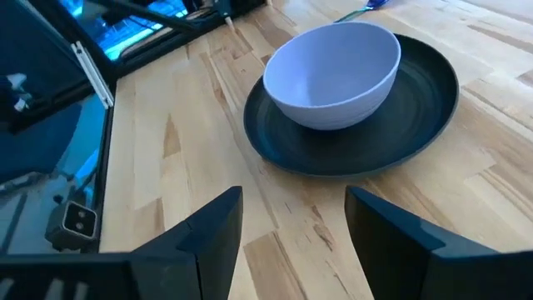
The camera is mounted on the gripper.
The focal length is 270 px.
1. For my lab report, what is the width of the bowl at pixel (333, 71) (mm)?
145 mm or so.
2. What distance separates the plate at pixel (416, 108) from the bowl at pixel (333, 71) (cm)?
Just about 11.7 cm.
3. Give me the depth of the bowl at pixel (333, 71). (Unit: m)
Somewhere near 0.370 m.
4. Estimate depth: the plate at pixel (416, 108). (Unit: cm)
The camera is 31.9 cm from the plate at pixel (416, 108).
